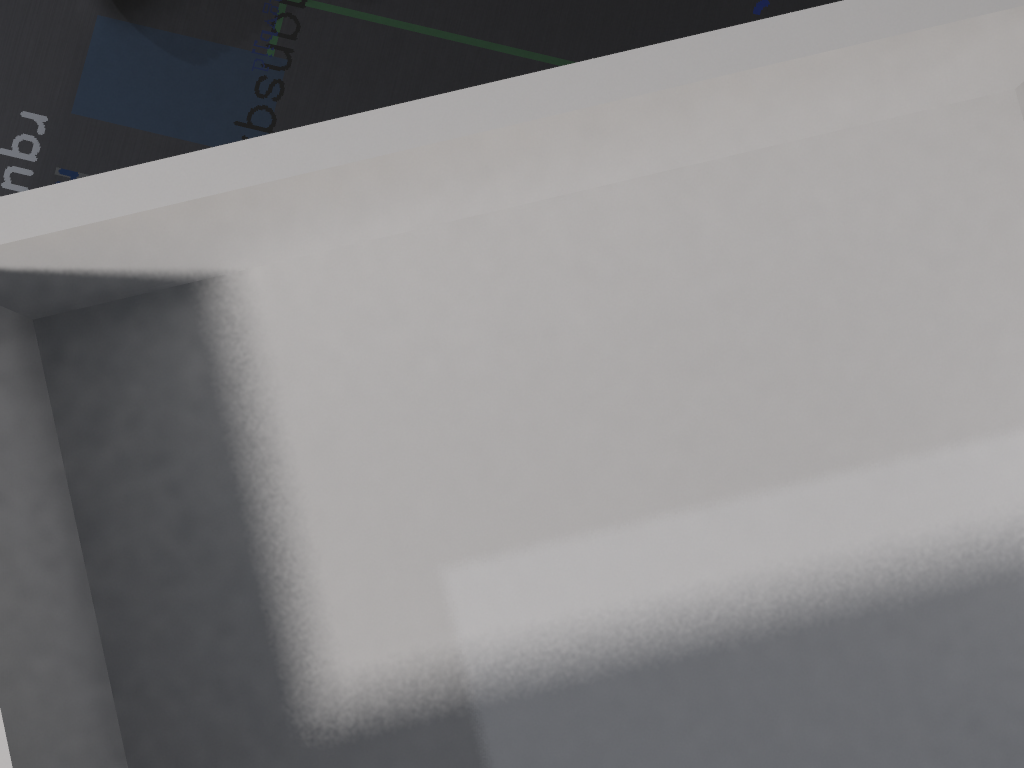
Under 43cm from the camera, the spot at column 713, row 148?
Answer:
yes
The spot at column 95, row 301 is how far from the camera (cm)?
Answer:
31.9cm
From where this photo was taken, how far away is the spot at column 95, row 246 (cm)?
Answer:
27.2cm
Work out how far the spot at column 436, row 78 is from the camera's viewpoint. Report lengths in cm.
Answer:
33.0cm
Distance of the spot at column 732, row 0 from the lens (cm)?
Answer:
33.1cm
